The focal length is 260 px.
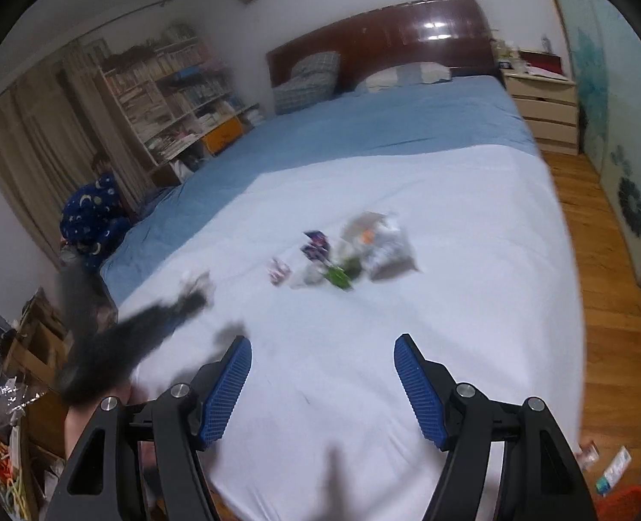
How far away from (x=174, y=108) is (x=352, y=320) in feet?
7.729

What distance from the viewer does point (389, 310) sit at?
0.284 m

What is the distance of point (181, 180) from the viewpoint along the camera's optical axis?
1.728 metres

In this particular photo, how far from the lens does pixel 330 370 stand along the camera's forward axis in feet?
0.830

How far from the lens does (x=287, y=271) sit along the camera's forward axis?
1.330ft

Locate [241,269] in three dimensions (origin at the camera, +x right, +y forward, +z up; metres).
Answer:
(-0.143, 0.462, -0.015)

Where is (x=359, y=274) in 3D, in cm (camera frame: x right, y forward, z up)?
(5.1, 34.1, -1.8)

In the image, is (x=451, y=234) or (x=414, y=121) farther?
(x=414, y=121)

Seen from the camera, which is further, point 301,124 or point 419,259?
point 301,124

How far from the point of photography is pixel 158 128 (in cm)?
162.0

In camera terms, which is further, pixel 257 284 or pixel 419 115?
pixel 419 115

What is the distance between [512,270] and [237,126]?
2422mm

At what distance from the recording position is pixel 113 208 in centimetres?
126.6

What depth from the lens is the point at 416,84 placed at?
1.207 m

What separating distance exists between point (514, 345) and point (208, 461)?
0.341 metres

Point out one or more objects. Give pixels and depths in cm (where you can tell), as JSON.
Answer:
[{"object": "sheet", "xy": [451, 278], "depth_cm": 28.0}, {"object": "small pink wrapper", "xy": [278, 272], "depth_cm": 41.0}, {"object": "nightstand", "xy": [541, 106]}, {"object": "dark wooden headboard", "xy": [387, 29]}, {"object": "blue cover", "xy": [387, 115], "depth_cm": 87.3}]

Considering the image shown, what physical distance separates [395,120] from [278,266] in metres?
0.701

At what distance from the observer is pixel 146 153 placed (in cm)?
158.4
